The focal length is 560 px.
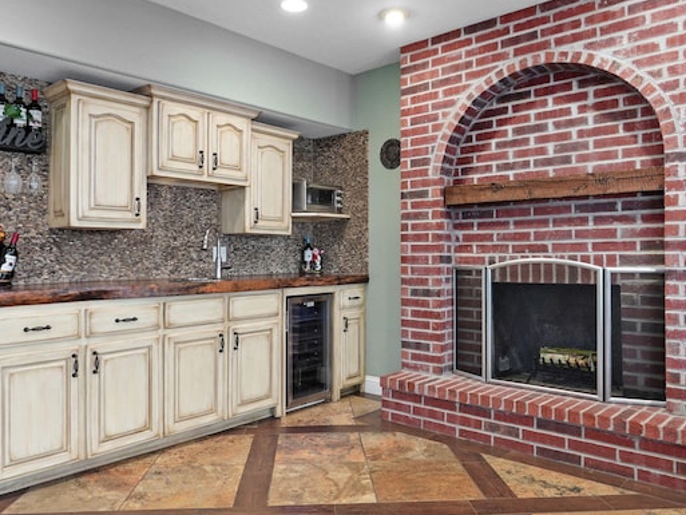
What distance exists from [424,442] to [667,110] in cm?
219

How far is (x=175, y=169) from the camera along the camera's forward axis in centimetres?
344

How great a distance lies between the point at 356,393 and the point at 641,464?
83.9 inches

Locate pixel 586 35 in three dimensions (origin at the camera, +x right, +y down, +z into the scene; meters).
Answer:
(1.33, -1.21, 3.03)

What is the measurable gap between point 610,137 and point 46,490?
338 centimetres

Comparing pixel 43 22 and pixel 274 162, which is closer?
pixel 43 22

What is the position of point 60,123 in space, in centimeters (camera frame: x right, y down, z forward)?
(-158, -75, 317)

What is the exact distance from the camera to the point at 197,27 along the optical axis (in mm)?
3448

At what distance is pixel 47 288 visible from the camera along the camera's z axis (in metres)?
2.80

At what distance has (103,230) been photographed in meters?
3.49

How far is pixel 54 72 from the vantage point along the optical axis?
3.13 m

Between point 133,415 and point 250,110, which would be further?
point 250,110

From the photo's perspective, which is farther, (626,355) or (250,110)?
(250,110)

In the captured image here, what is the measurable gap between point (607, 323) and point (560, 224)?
2.03ft

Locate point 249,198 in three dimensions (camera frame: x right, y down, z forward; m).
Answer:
(-0.66, -0.42, 3.97)

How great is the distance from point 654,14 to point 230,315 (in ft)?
9.27

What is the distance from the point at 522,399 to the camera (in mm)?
3080

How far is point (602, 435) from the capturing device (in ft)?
9.11

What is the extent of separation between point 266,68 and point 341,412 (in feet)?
7.89

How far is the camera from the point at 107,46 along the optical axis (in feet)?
9.98

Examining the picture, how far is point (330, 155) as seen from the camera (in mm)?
4702
